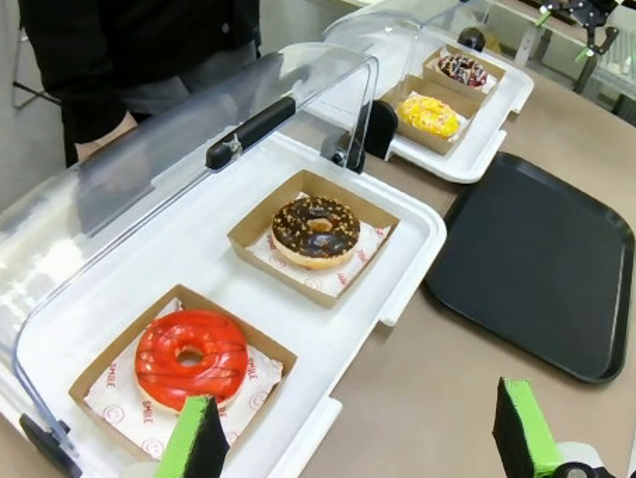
How far back from the lens is the tray at <535, 260>?

59.5cm

Checking: how far is the tray at <535, 260> from the point at <31, 313>?

55.6cm

Is the point at <612, 327> more than 83cm from where the picture was taken?

Nope

Which one is more distant from the lens: the point at <65, 279> or the point at <0, 167>?

The point at <0, 167>

what depth is the point at <320, 320> at

47.8cm

